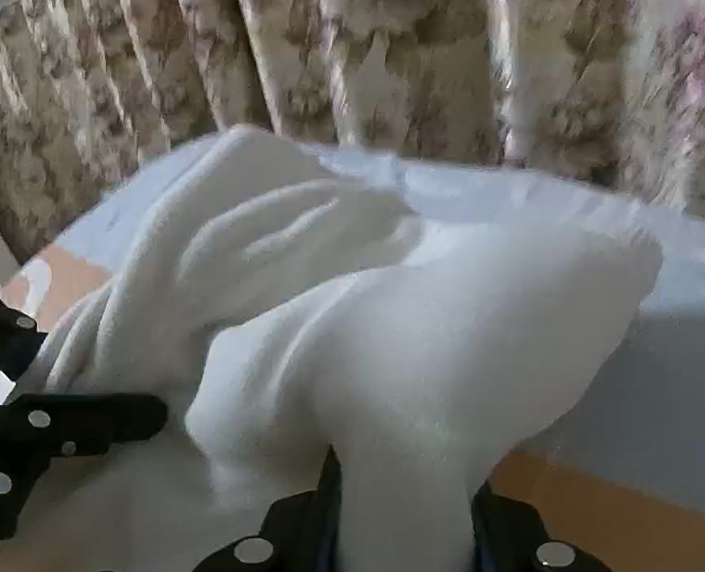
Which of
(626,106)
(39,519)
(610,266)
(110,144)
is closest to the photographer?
(39,519)

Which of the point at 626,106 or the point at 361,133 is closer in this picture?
the point at 626,106

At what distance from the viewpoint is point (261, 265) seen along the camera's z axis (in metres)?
0.169

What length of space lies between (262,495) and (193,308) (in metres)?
0.067

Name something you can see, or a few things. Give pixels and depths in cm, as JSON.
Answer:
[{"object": "white garment", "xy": [396, 345], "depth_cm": 12.1}]

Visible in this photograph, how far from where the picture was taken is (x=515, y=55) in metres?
0.501

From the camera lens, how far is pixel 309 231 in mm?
177

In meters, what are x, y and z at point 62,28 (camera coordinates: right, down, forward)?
(-0.710, -0.637, 0.943)

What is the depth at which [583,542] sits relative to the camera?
0.179 metres

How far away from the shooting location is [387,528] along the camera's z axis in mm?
91

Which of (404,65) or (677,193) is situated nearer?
(677,193)

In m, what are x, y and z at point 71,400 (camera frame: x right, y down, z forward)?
(-0.085, 0.032, 0.131)

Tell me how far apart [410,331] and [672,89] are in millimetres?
470

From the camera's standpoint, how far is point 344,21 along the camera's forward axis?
54.1cm

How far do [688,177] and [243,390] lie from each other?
488 mm

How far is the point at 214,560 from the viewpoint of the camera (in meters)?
0.073

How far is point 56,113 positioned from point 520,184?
1.433 meters

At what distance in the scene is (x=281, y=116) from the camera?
74.3cm
